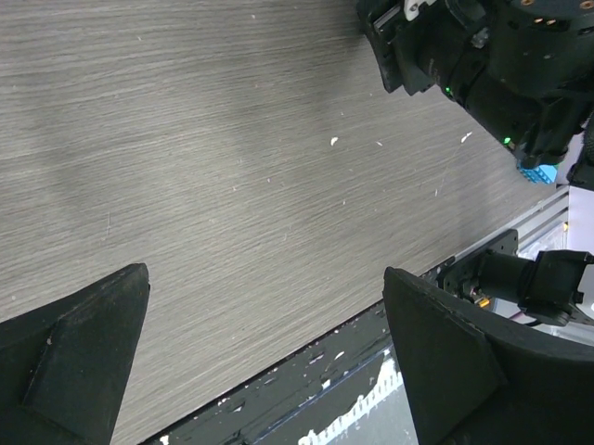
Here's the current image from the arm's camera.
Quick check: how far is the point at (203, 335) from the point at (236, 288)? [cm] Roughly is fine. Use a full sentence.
Taking depth into account, the point at (203, 335) and the point at (236, 288) are 5cm apart.

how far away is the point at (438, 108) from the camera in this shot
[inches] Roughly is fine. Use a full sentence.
The point at (438, 108) has a depth from the camera of 19in.

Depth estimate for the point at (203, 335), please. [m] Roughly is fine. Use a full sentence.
The point at (203, 335) has a depth from the camera of 0.33m.

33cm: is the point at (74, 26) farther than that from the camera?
No

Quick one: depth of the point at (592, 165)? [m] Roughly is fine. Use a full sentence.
Along the camera's viewing axis, the point at (592, 165) is 0.23m out.

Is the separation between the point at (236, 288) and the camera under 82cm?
Yes

